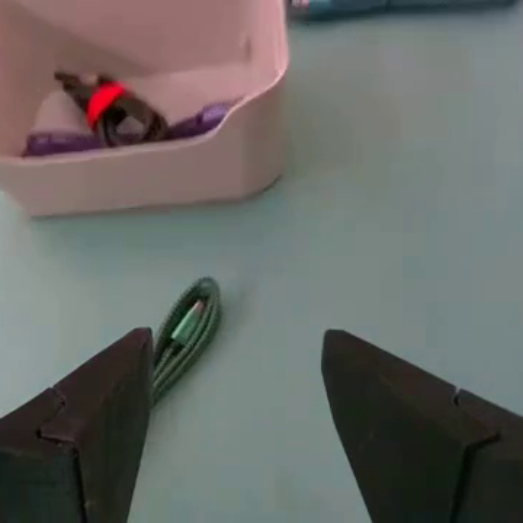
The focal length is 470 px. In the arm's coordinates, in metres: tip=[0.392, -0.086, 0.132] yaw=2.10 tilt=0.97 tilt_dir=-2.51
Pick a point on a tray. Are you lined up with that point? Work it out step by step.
Tray: pixel (121, 160)
Going straight down, the gripper lands at: (265, 480)
Gap right in the picture: about -0.066 m
Gap up in the picture: about 0.155 m
Picture right, in the arm's axes = (cos(yaw), sin(yaw)) = (cos(2.10), sin(2.10)) = (-0.505, 0.863)
Picture up, in the arm's axes = (-sin(yaw), cos(yaw)) = (-0.863, -0.505)
Move = gap right * picture right + gap up * picture up = -0.066 * (-0.505, 0.863) + 0.155 * (-0.863, -0.505) = (-0.100, -0.135) m
Target = tip + move = (0.392, -0.086) + (-0.100, -0.135) = (0.292, -0.221) m
Distance to move = sqrt((-0.100)^2 + (-0.135)^2) = 0.168 m
Lined up (within 0.02 m)? 0.168 >= 0.02, so no
